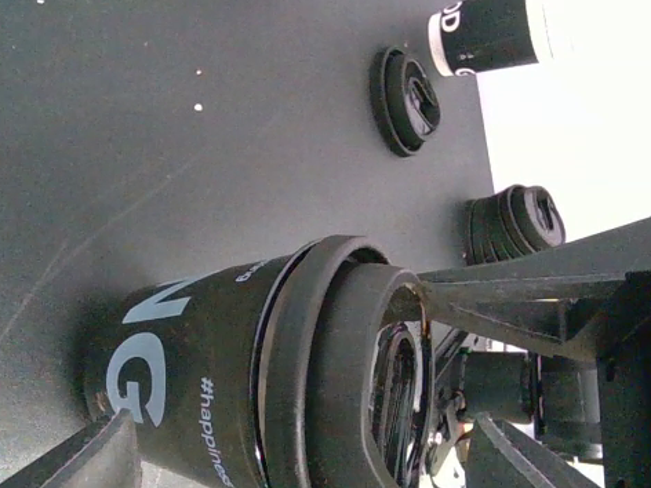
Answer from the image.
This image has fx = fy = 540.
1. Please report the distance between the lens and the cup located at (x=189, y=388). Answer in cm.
14.7
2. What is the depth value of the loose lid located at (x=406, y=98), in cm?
41.9
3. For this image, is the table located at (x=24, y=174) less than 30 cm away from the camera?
yes
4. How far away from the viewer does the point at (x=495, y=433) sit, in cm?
8.4
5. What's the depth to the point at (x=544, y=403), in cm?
43.6
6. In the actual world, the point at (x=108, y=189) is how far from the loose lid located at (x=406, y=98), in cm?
27.2
